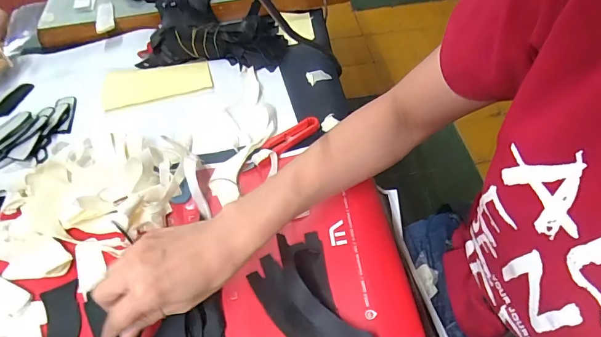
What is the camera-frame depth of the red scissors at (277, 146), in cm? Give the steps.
Edges: (243, 167), (318, 119)
Real span parallel to the image plane: about 11.1 cm
Span in pixels = sqrt((318 - 243)^2 + (167 - 119)^2) = 89 px
Focal length: about 390 px
Distance from the camera = focal length * real span / span in pixels = 390 * 11.1 / 89 = 48.6 cm
